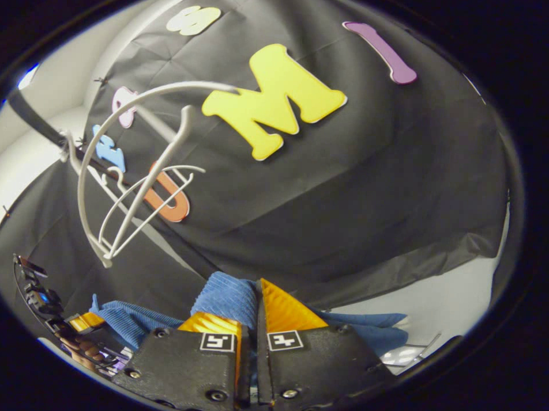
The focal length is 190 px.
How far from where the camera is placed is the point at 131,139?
59.9cm

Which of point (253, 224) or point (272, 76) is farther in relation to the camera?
point (253, 224)

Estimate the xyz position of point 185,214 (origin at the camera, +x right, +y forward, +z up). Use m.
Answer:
(-0.408, 0.773, -0.046)

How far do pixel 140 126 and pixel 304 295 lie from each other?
130.5cm

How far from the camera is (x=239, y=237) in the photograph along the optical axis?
0.786 m

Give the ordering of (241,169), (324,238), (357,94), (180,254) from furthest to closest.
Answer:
(180,254)
(324,238)
(241,169)
(357,94)

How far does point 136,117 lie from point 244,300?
87.7 centimetres

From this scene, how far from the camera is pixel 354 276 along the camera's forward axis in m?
0.814

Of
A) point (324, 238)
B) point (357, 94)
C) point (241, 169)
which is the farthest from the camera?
point (324, 238)

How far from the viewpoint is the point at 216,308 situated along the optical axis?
0.085 meters

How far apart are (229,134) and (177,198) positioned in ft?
1.353

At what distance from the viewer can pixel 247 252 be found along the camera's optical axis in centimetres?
83.1

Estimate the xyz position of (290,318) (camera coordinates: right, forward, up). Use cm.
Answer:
(1.1, 8.3, -7.0)

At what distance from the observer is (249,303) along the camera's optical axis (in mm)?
96

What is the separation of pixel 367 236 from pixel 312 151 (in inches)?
17.55

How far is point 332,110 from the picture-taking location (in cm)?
45.0

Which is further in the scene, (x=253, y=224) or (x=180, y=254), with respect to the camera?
(x=180, y=254)

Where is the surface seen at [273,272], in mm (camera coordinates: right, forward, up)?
(1, 887, -390)

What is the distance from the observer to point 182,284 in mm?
861

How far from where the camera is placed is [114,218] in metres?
0.731

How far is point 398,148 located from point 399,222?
0.334 m

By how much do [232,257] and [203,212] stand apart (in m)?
0.303

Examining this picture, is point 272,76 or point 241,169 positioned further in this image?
point 241,169
